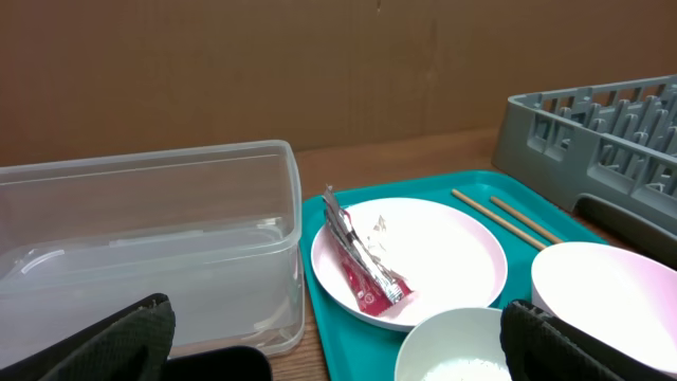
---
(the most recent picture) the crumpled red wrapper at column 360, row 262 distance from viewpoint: 11.9 in.
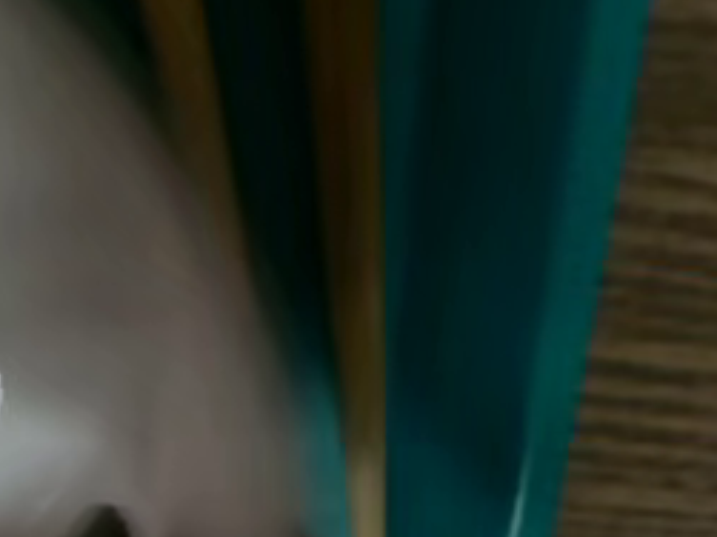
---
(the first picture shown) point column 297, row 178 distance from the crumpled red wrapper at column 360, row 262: 3.7 in.
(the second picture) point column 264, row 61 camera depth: 3.6 in.
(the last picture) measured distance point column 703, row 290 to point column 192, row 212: 2.3 in.
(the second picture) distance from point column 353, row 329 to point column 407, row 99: 1.0 in.
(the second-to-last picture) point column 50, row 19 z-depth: 18.1 in.
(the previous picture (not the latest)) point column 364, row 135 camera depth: 24.9 in.
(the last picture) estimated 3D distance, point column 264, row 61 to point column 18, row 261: 1.3 in.
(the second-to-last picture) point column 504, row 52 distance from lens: 24.2 in.
